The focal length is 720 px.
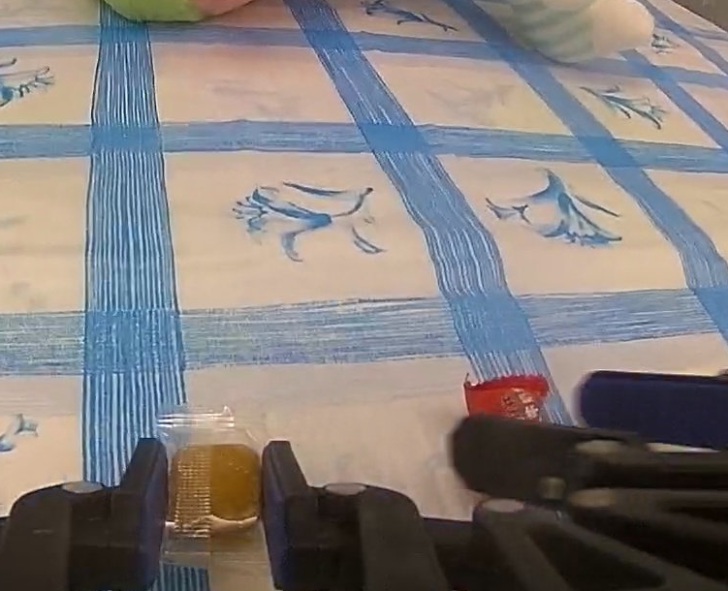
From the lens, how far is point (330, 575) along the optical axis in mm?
98

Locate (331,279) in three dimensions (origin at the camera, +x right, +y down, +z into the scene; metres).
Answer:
(-0.011, -0.005, 0.237)

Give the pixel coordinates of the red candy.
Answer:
[509,397]

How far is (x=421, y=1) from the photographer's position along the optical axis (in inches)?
18.41

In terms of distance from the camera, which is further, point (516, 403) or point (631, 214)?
point (631, 214)

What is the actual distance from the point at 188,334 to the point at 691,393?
0.465 ft

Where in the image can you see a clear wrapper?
[211, 480]

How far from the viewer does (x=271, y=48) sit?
1.192 ft

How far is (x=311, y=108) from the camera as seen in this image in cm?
32.1

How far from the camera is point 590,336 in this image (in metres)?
0.25

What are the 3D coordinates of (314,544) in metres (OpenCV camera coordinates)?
(-0.006, 0.035, 0.098)

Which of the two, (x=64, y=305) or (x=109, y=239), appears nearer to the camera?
(x=64, y=305)

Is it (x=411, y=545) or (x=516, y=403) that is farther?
(x=516, y=403)

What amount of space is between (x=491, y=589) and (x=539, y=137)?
28.8cm

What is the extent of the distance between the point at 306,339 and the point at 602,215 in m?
0.16

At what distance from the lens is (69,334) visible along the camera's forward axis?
0.647 feet

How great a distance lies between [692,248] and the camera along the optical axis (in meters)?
0.30

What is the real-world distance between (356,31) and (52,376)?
29.1 cm

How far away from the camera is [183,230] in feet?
0.79
